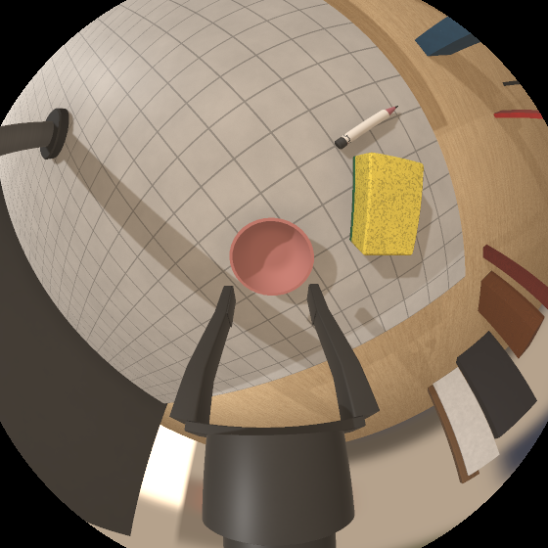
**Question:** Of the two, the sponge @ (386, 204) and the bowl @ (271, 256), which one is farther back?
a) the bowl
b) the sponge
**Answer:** a) the bowl

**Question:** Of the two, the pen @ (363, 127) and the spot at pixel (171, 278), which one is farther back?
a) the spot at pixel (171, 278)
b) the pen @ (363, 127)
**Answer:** a) the spot at pixel (171, 278)

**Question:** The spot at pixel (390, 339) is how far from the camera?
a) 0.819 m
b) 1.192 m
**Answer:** b) 1.192 m

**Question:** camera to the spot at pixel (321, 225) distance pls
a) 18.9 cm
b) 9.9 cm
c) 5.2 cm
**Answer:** a) 18.9 cm

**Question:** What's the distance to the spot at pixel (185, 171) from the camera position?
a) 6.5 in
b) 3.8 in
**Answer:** a) 6.5 in

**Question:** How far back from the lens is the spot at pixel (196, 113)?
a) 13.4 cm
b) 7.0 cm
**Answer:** a) 13.4 cm

